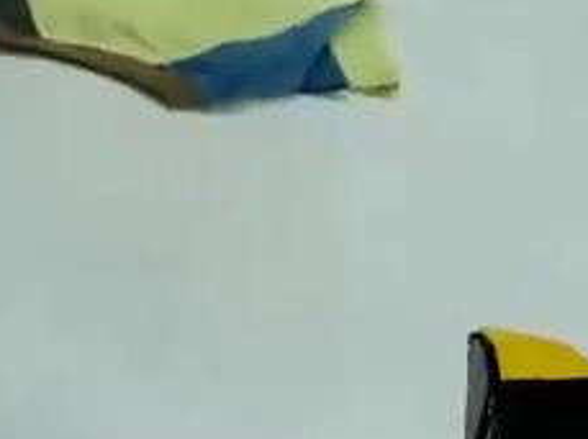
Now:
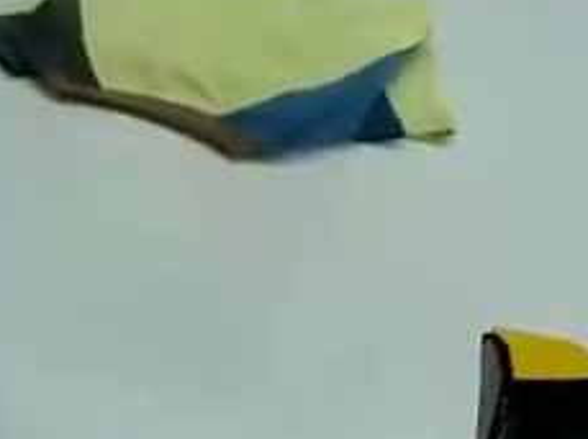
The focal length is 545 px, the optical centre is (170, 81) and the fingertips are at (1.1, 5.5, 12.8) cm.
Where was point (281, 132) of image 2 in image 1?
[223, 83]
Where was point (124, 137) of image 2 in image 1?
[65, 87]
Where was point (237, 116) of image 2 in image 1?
[178, 66]
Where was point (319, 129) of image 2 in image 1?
[262, 80]
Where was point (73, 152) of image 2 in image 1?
[15, 105]
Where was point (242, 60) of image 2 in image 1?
[188, 14]
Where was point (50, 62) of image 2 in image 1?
out of view
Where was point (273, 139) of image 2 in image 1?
[215, 89]
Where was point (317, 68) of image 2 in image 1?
[261, 21]
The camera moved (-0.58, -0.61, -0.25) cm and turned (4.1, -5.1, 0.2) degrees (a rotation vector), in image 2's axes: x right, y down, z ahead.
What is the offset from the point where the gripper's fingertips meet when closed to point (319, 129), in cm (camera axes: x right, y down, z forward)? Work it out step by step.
Match in image 1: (262, 80)
Lens distortion: small
Corrected for the turn = (262, 80) rotated by (-4.1, 5.1, -0.2) degrees = (313, 119)
Disparity in y = 119 - 129 = -10 px
Pixels from centre = 119 - 81 = 38 px
Depth = (focal length * move down - pixels from centre * move ahead) / disparity = (545 * (-0.61) - 38 * (-0.25)) / (-10) = (-332.45 - (-9.5)) / (-10) = -322.95 / (-10) = 32.3 cm
Right of the camera ≈ 9.1 cm
Down from the camera ≈ 3.0 cm
Offset = (right, down, depth) - fingertips = (9.1, 3.0, 32.3) - (1.1, 5.5, 12.8) = (8.0, -2.5, 19.5) cm
Between the fingers? no
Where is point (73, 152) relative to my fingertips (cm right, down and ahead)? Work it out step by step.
Match in image 1: (15, 105)
Lens distortion: small
Corrected for the turn = (15, 105) rotated by (-4.1, 5.1, -0.2) degrees = (66, 144)
Disparity in y = 144 - 152 = -8 px, too small to triangulate
Depth by eye ≈ 30.1 cm
Right of the camera ≈ -5.5 cm
Down from the camera ≈ 4.0 cm
Offset = (right, down, depth) - fingertips = (-5.5, 4.0, 30.1) - (1.1, 5.5, 12.8) = (-6.6, -1.5, 17.3) cm
Between the fingers? no
